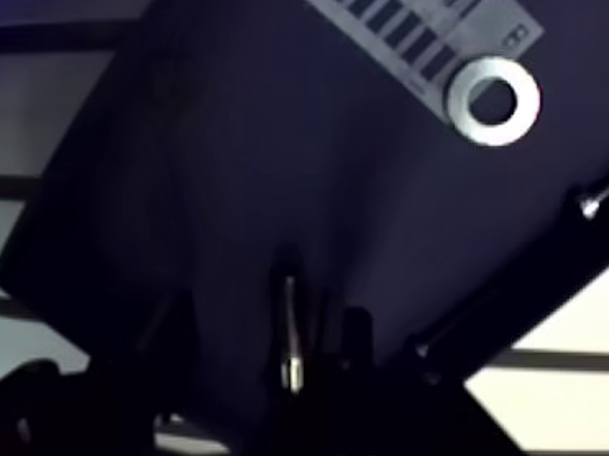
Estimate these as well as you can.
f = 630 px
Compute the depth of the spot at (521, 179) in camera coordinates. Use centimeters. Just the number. 16.4
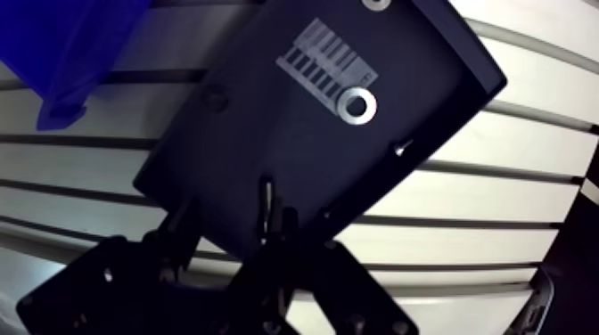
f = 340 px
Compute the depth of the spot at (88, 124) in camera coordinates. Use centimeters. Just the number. 21.9
